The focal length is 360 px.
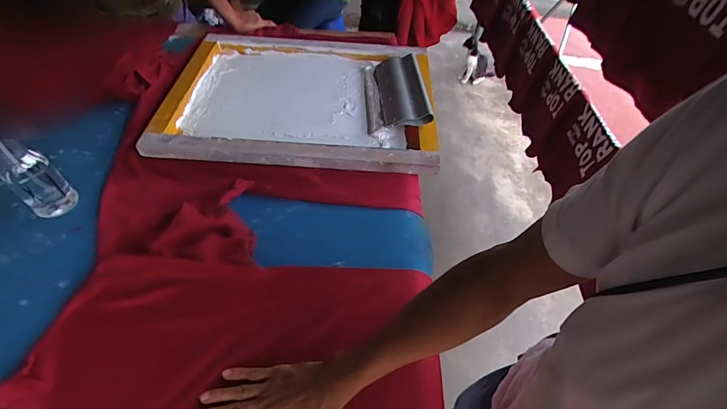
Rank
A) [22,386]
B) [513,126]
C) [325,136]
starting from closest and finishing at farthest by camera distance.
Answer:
[22,386]
[325,136]
[513,126]

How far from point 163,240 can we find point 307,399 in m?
0.355

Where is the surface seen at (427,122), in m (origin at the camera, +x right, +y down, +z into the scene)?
(0.142, -0.183, 0.811)

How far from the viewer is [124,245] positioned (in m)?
0.626

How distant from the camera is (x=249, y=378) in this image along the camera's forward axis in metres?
0.488

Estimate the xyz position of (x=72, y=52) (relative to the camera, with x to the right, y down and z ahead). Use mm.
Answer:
(-978, -512, 1225)

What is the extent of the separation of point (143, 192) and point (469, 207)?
159.8 centimetres

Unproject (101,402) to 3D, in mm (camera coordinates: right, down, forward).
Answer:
(-336, 254, 467)

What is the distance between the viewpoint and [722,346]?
0.183m

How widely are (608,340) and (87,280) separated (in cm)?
68.7

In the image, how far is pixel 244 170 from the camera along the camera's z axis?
723 millimetres

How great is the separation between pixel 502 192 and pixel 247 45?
1580mm

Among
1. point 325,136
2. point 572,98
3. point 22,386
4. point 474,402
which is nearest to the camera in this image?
point 22,386

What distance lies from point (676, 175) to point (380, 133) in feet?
2.061

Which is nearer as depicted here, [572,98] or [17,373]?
[17,373]

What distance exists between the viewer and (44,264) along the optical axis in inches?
23.58

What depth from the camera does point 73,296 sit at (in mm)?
560

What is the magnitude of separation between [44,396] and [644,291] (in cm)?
66.3

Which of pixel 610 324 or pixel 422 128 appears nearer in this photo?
pixel 610 324

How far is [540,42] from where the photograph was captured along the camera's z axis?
5.832 ft

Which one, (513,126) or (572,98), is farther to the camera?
(513,126)

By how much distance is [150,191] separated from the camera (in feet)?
2.206

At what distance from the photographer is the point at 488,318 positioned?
43.1 centimetres
